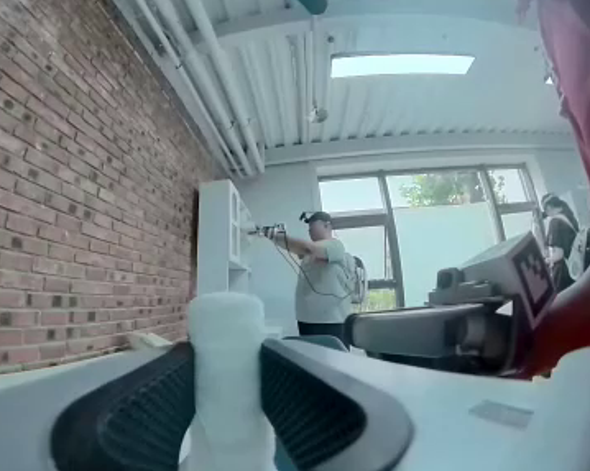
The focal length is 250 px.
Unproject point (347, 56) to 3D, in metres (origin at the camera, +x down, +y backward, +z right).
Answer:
(-1.206, -1.539, 0.428)

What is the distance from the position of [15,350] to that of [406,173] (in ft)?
13.298

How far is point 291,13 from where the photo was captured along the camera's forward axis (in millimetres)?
1417

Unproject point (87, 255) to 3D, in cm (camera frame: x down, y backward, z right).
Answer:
(8.8, -74.6, -79.7)

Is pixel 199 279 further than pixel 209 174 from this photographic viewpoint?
No

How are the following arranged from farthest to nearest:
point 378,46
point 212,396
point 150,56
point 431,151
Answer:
point 431,151 > point 378,46 > point 150,56 > point 212,396

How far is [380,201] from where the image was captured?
3.403 metres

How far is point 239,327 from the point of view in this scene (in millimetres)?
98

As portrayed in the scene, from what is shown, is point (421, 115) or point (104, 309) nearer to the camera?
point (104, 309)

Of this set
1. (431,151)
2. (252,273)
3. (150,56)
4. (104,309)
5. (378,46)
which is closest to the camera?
(104,309)

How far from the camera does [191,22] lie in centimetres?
133.5

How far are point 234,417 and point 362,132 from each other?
3.411 meters

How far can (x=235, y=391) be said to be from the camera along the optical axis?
9.4cm

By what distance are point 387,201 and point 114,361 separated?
3577 millimetres

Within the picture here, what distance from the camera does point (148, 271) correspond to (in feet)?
3.888

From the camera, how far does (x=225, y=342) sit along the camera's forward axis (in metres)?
0.095

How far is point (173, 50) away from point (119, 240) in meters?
1.266

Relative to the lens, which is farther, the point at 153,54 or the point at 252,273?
the point at 252,273

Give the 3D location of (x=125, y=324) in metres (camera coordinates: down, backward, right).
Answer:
(0.442, -0.954, -0.772)

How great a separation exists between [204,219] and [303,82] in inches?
62.72

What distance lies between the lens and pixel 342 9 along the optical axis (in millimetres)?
1443

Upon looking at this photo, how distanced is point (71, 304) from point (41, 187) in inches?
17.53

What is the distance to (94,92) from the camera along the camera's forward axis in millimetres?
754
